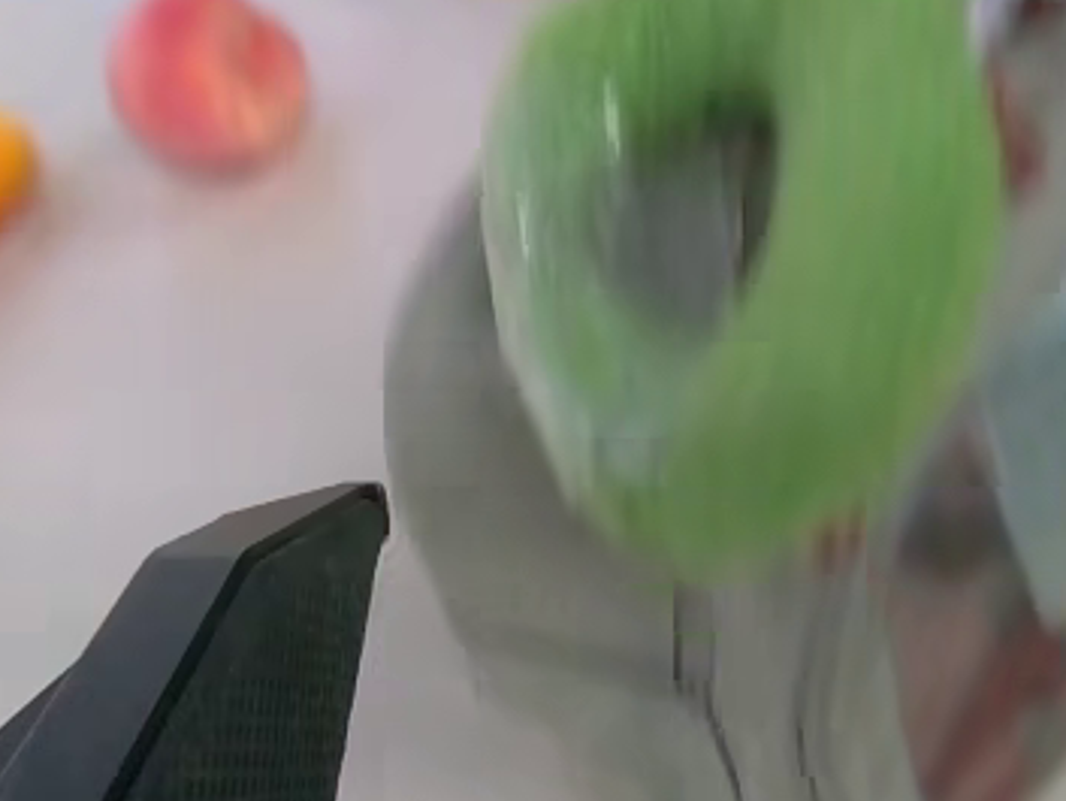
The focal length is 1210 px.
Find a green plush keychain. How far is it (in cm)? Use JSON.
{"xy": [711, 451], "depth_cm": 10.0}
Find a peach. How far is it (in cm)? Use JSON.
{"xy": [206, 74], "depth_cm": 35.8}
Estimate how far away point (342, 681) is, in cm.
9.3
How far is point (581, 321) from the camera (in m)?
0.110
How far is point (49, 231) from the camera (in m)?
0.391
